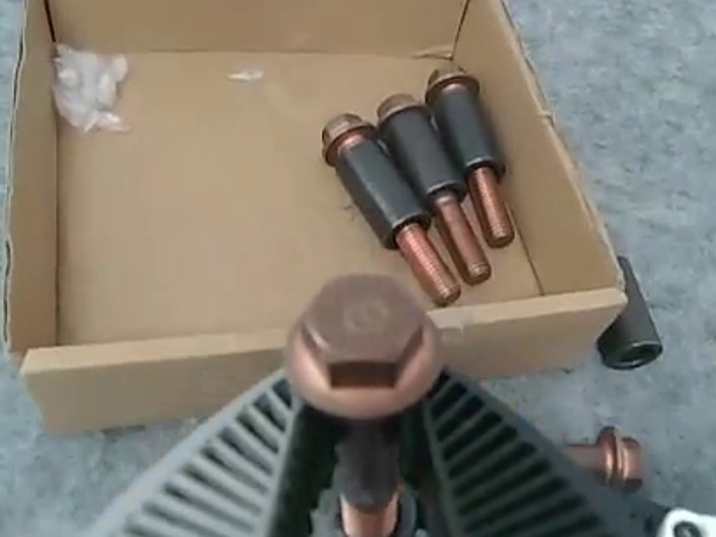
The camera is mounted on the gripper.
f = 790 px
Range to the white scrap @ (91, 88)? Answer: I'd say 294 mm.
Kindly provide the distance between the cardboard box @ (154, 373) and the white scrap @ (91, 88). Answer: Just about 132 mm.
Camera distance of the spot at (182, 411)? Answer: Around 232 mm.
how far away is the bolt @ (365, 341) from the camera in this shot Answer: 111 mm or so.
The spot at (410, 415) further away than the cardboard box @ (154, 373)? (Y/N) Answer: N
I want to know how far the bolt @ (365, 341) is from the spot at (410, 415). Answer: Around 16 mm.
